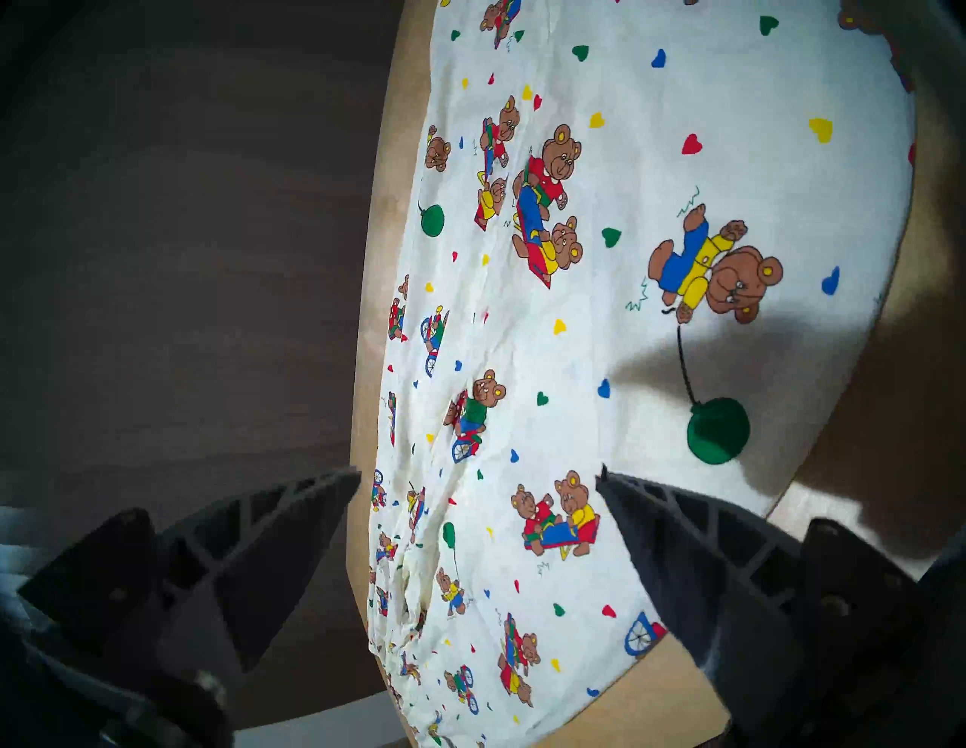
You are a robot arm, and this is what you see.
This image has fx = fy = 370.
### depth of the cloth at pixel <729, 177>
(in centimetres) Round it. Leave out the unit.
12

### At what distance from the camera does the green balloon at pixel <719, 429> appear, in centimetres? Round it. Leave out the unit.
14

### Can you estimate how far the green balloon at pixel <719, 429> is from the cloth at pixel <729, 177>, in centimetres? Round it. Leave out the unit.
10

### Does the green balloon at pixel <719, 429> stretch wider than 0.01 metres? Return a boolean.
True

